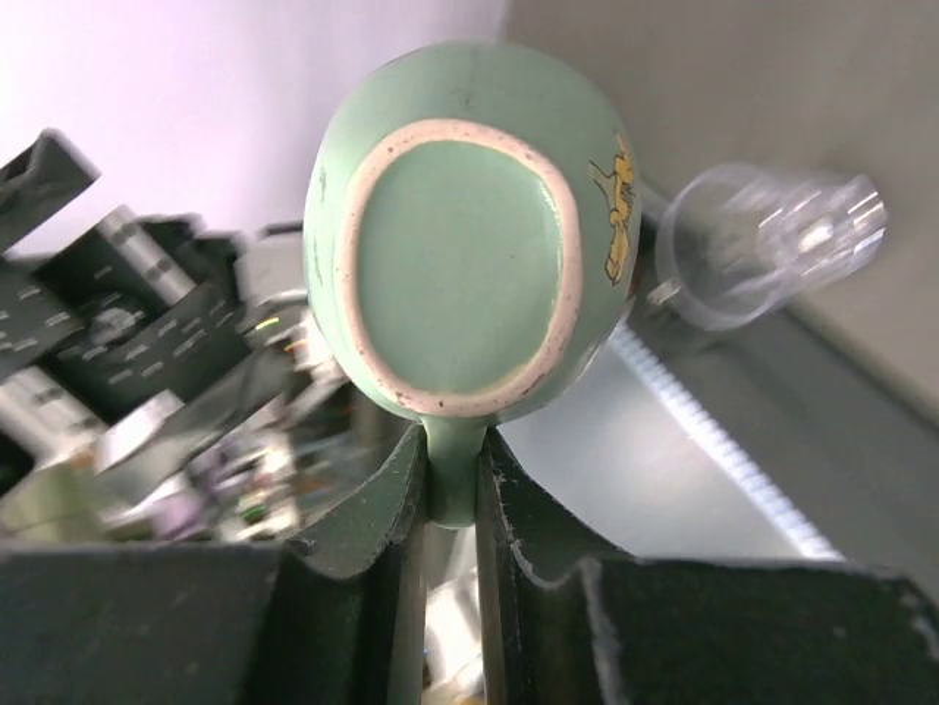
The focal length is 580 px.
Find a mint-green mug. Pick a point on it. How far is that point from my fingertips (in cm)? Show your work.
Where the fingertips would meet: at (455, 435), depth ≈ 14.9 cm
Mint-green mug: at (471, 223), depth ≈ 9.2 cm
Ahead = object depth − fingertip depth = 9.2 − 14.9 = -5.7 cm
Right of the fingertips ≈ 0.4 cm
Down from the fingertips ≈ -4.1 cm
Distance = √(ahead² + right² + down²) = √((-5.7)² + 0.4² + (-4.1)²) = 7.0 cm
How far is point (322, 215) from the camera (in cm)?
10.0
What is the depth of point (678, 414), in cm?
47.8
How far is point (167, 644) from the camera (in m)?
0.030
